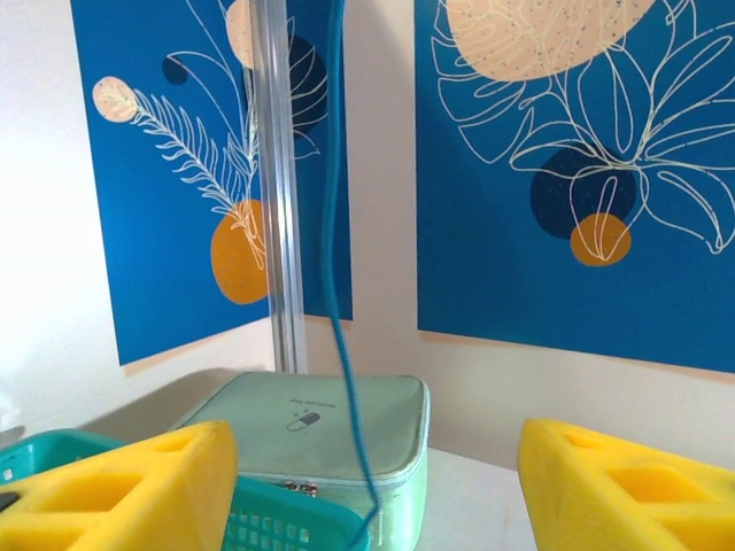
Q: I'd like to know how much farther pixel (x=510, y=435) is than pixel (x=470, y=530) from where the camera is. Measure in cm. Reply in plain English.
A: 16.9 centimetres.
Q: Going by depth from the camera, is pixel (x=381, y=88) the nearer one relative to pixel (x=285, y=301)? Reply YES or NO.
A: YES.
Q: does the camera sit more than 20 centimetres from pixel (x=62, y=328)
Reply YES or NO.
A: YES.
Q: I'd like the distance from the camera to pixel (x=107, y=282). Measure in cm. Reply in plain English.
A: About 51.5 centimetres.
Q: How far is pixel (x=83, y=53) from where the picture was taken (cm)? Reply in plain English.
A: 47.9 centimetres, roughly.
